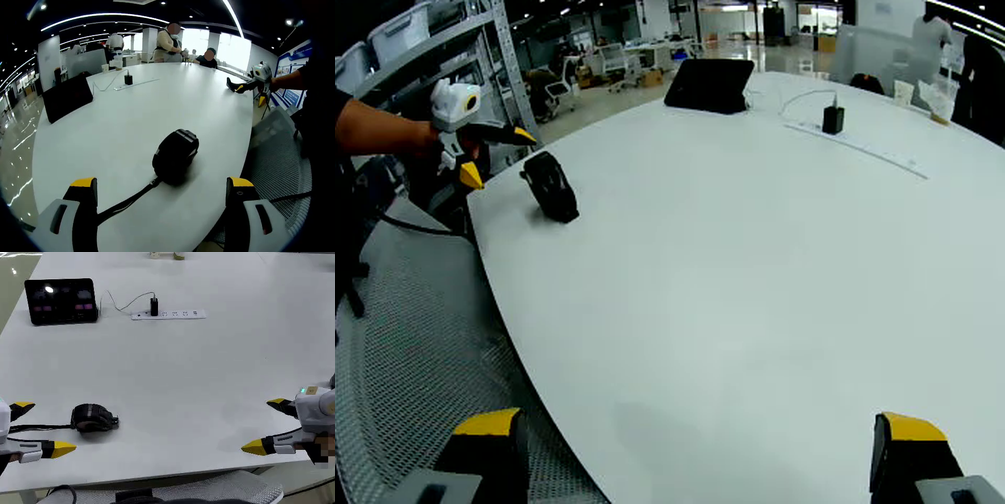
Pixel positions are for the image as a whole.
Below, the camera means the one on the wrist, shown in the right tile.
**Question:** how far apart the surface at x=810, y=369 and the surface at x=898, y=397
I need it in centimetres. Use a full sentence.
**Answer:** Between the surface at x=810, y=369 and the surface at x=898, y=397, the distance is 7.8 cm.

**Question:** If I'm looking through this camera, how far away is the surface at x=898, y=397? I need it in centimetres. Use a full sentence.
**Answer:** The estimated depth of the surface at x=898, y=397 from the camera is 16.1 cm.

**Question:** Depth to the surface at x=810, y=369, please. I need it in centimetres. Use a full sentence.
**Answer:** From the viewpoint of this photo, the surface at x=810, y=369 is 19.9 cm away.

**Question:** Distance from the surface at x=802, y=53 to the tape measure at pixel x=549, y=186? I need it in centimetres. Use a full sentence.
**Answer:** distance from the tape measure at pixel x=549, y=186 to the surface at x=802, y=53 is roughly 567.8 cm

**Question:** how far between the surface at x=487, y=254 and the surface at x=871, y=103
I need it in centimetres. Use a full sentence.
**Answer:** Between the surface at x=487, y=254 and the surface at x=871, y=103, the distance is 96.0 cm.

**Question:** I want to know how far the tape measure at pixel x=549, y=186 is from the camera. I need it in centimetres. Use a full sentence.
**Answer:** In camera coordinates, the tape measure at pixel x=549, y=186 has a depth of 39.2 cm.

